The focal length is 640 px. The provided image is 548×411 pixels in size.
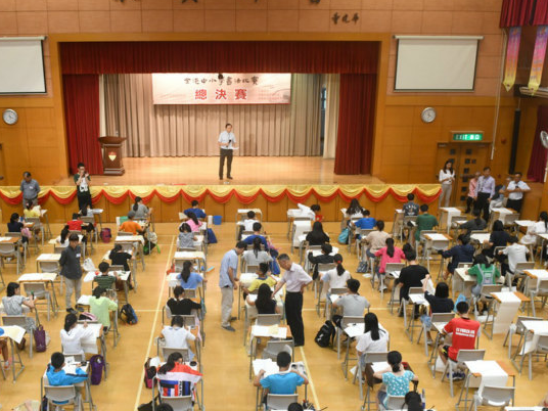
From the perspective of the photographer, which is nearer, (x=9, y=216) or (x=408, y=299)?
(x=408, y=299)

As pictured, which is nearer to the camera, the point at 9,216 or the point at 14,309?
the point at 14,309

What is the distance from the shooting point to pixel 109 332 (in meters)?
12.0

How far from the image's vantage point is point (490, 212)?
19.0 m

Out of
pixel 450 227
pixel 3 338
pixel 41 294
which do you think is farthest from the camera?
pixel 450 227

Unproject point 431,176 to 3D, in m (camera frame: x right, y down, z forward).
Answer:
(5.21, -0.95, 21.65)

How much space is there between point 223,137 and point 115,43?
4.55 metres

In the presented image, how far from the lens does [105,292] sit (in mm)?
12228

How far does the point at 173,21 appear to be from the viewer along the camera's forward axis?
1953cm

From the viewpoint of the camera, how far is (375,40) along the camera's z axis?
2035 centimetres

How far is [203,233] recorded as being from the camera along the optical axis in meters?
16.2

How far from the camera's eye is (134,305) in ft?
43.8

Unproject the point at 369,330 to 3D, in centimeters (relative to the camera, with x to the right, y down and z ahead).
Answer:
(143, 188, 965)

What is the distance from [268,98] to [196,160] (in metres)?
3.89

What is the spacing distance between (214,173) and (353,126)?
205 inches

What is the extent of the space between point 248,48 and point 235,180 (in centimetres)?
435

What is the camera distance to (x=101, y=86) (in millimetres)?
24922

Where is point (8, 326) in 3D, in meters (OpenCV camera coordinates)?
(-4.45, 2.03, 10.32)

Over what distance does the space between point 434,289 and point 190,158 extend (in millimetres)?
15449

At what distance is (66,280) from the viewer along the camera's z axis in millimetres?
12609

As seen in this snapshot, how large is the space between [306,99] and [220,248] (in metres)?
12.1

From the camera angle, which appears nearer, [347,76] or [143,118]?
[347,76]

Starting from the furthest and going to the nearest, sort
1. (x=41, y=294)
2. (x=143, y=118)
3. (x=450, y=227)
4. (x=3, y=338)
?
(x=143, y=118) > (x=450, y=227) > (x=41, y=294) > (x=3, y=338)
